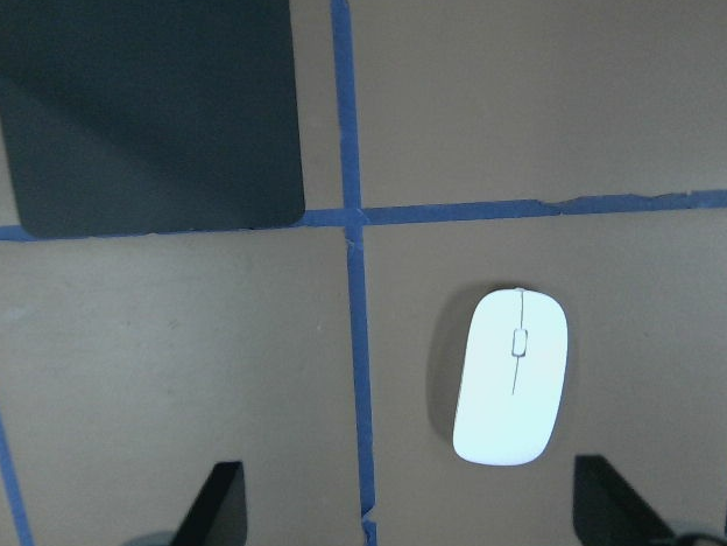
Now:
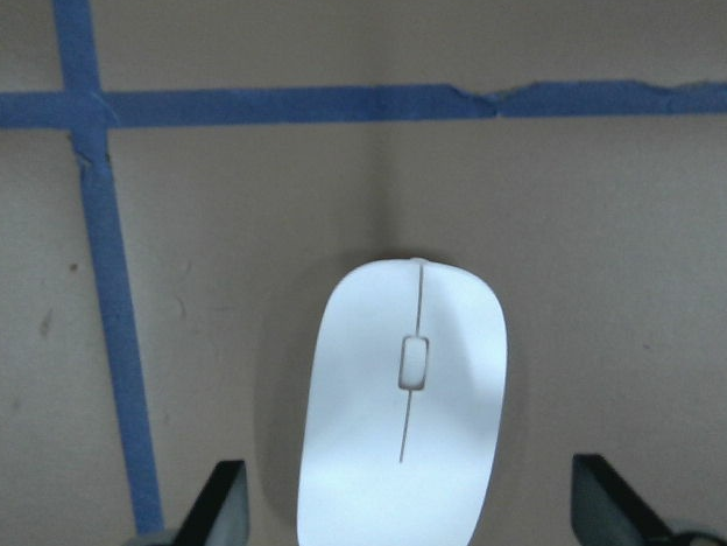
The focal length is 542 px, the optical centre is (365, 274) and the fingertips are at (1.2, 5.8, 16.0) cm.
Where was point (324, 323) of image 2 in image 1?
[472, 323]
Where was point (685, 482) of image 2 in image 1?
[671, 413]
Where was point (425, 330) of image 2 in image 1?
[525, 326]
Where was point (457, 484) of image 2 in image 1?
[541, 407]
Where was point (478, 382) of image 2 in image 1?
[553, 352]
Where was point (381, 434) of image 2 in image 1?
[502, 379]
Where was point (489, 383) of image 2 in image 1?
[559, 352]
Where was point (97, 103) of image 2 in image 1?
[359, 213]
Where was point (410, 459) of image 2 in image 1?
[517, 392]
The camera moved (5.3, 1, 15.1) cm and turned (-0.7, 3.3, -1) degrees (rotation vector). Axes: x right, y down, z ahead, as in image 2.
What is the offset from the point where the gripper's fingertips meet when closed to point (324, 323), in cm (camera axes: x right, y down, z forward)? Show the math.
Same point in image 1: (472, 323)
Lens distortion: small
Without the rotation = (472, 323) rotated by (0.7, -3.3, 1) degrees = (439, 317)
Parallax in x = 439 - 324 = 115 px
Pixels from centre = 439 - 365 = 74 px
Depth = (focal length × move right - pixels from centre × move ahead) / parallax = (542 × 5.3 - 74 × 15.1) / 115 = (2872.6 - 1117.4) / 115 = 1755.2 / 115 = 15.3 cm
Right of the camera = (x - centre x) × depth / focal length = (324 - 365) × 15.3 / 542 = -1.2 cm
Down from the camera = (y - centre y) × depth / focal length = (323 - 274) × 15.3 / 542 = 1.4 cm
From the fingertips = (right, down, depth) - fingertips = (-1.2, 1.4, 15.3) - (1.2, 5.8, 16.0) = (-2.4, -4.4, -0.7) cm
If I closed now, would that point be between the fingertips? no
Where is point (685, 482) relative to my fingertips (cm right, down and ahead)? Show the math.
Same point in image 1: (671, 413)
Lens distortion: small
Without the rotation = (671, 413) rotated by (0.7, -3.3, 1) degrees = (628, 407)
Parallax in y = 407 - 482 = -75 px
Pixels from centre = 407 - 274 = 133 px
Depth = (focal length × move down - pixels from centre × move ahead) / parallax = (542 × 1 - 133 × 15.1) / (-75) = (542 - 2008.3) / (-75) = -1466.3 / (-75) = 19.6 cm
Right of the camera = (x - centre x) × depth / focal length = (685 - 365) × 19.6 / 542 = 11.6 cm
Down from the camera = (y - centre y) × depth / focal length = (482 - 274) × 19.6 / 542 = 7.5 cm
From the fingertips = (right, down, depth) - fingertips = (11.6, 7.5, 19.6) - (1.2, 5.8, 16.0) = (10.4, 1.7, 3.6) cm
If I closed now, would that point be between the fingertips? no
